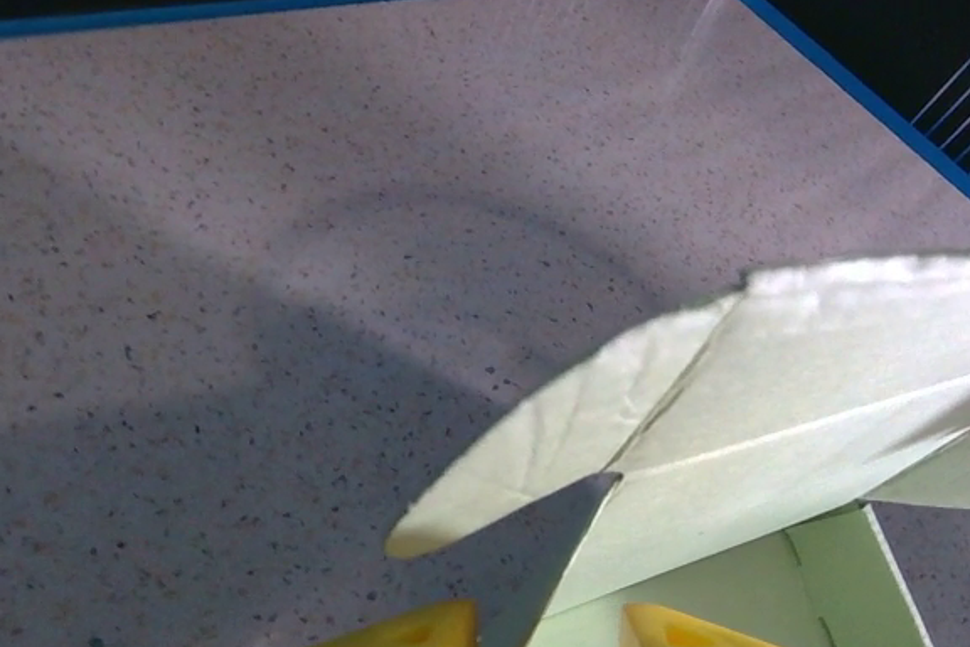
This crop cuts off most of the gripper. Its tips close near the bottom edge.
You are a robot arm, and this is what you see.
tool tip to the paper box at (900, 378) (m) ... 0.07
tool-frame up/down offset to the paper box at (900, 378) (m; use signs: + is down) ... -0.03
